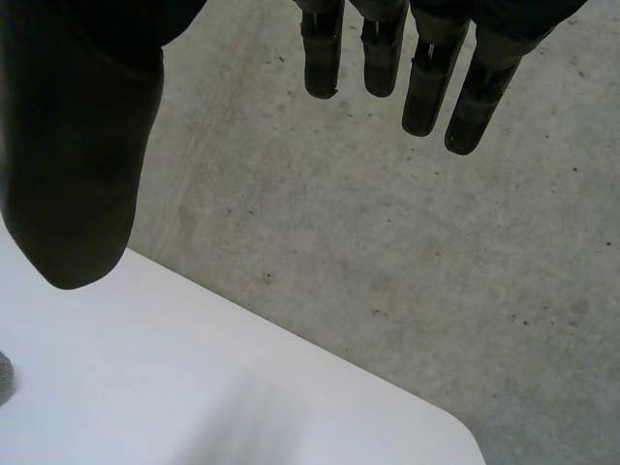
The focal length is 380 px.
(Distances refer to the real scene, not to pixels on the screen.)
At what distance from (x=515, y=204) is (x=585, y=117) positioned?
16.2cm

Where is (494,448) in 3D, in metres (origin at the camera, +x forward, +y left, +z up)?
(0.687, -0.342, -0.398)

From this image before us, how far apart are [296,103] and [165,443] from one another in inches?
20.30

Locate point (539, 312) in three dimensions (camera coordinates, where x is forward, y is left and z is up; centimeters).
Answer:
(63.8, -39.2, -14.0)

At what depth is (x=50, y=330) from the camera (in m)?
0.46

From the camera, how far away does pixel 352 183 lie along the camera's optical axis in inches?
25.46

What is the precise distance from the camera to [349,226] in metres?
0.66

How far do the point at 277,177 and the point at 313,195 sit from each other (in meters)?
0.07

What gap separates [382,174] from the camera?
637mm

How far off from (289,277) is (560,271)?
1.489 feet

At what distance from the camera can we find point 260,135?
2.152 feet

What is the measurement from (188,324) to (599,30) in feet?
2.46

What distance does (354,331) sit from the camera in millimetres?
687

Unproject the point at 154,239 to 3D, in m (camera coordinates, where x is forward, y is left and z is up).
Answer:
(0.713, 0.285, -0.020)

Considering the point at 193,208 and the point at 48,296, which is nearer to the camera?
the point at 48,296

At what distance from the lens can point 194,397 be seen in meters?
0.47

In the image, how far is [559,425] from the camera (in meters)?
0.67

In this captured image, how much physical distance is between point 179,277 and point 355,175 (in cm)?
36.8

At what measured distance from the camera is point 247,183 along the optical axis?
0.67m

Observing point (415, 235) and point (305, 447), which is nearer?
point (305, 447)

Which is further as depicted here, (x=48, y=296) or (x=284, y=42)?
(x=284, y=42)
